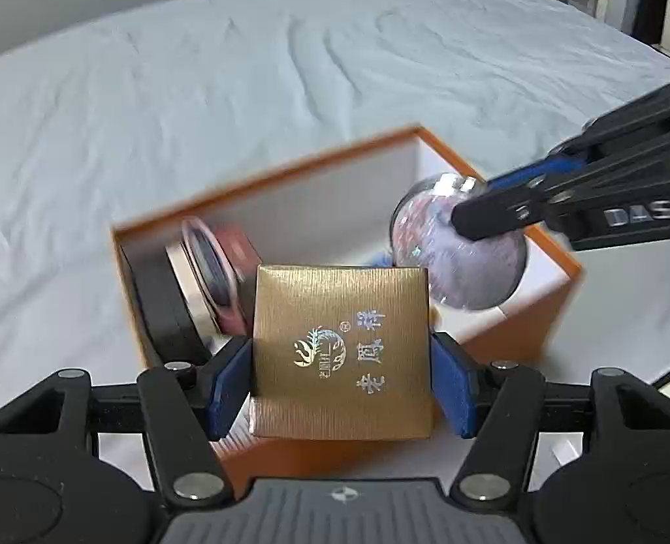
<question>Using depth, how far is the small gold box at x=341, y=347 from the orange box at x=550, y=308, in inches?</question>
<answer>8.8 in</answer>
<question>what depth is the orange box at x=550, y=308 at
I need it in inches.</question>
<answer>12.4 in</answer>
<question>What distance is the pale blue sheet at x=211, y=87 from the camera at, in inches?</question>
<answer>28.8 in</answer>
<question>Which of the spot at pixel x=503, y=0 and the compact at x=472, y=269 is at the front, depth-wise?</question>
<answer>The compact at x=472, y=269</answer>
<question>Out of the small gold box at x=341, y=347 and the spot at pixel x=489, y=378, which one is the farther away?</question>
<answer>The small gold box at x=341, y=347</answer>
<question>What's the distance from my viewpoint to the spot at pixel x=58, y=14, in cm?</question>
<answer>152.1 cm</answer>
